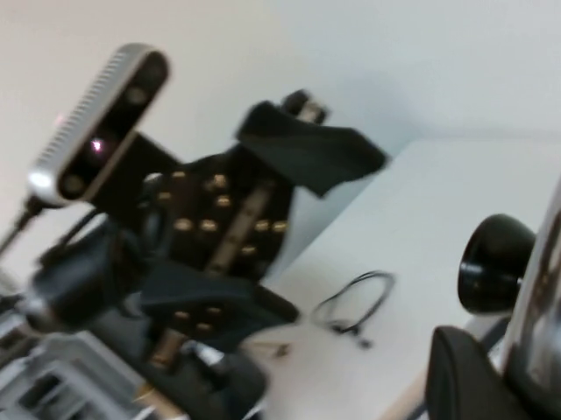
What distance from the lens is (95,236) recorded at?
361 mm

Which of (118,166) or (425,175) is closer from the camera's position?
(118,166)

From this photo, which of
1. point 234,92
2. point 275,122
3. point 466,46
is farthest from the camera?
point 234,92

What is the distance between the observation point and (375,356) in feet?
2.699

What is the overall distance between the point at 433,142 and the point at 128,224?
1073 mm

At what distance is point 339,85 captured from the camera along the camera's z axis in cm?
130.4

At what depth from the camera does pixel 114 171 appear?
28.5 cm

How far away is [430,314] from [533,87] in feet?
1.375

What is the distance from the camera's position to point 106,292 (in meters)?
0.369

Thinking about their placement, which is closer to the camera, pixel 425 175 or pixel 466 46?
pixel 466 46

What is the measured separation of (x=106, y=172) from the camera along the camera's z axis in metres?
0.278

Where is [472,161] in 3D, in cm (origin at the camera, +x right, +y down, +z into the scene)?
(38.4, -12.0, 106.1)

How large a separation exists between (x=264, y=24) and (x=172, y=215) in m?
1.091

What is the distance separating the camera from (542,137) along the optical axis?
39.29 inches

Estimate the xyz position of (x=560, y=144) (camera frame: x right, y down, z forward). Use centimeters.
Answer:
(47.0, -12.9, 89.7)

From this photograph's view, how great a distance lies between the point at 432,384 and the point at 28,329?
0.340m

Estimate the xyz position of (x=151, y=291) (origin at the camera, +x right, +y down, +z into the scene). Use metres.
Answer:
(-0.055, 0.030, 0.228)

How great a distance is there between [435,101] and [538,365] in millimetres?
1120

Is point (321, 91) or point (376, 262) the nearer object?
point (376, 262)

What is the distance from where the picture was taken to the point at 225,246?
0.871ft

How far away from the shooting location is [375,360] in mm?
815

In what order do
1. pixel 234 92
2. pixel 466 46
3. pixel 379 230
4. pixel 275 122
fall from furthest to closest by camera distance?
pixel 234 92 → pixel 379 230 → pixel 466 46 → pixel 275 122

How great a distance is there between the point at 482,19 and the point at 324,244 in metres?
0.593
